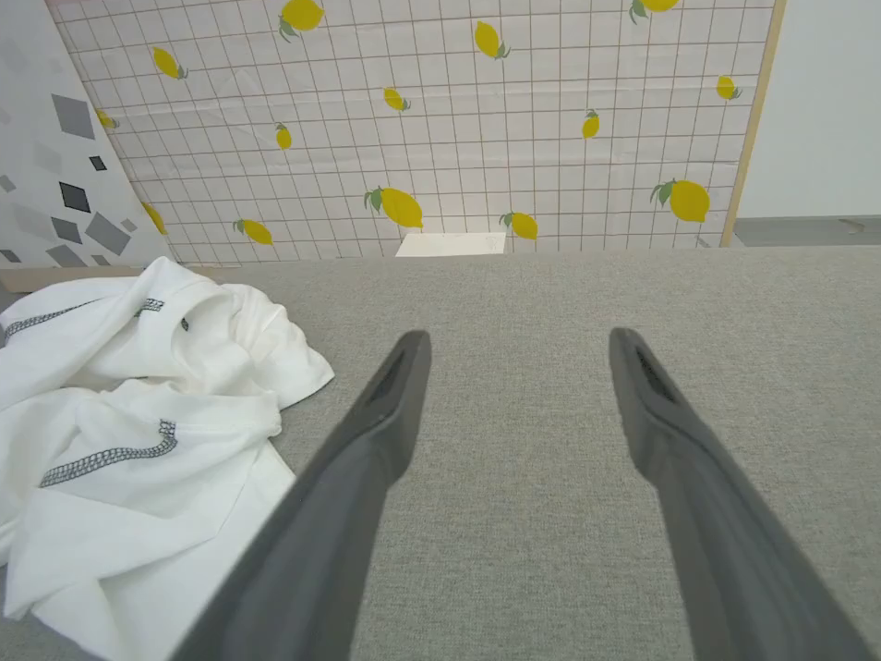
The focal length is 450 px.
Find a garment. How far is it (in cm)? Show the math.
Position in the image: (102, 477)
Edges: (25, 612), (176, 264)
Span in pixels = √((176 - 25)² + (612 - 264)²) = 379 px
True span ≈ 18.9 cm
Depth = focal length · true span / span in pixels = 450 · 18.9 / 379 = 22.4 cm
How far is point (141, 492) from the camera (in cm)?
21.5
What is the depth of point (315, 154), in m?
0.90
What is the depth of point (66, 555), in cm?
19.0
